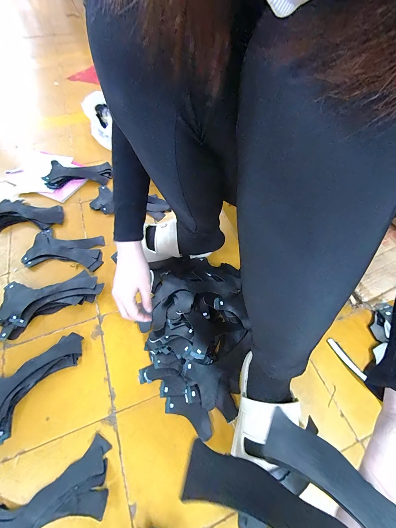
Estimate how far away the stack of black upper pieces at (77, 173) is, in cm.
76.0
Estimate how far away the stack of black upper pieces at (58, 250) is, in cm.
61.4
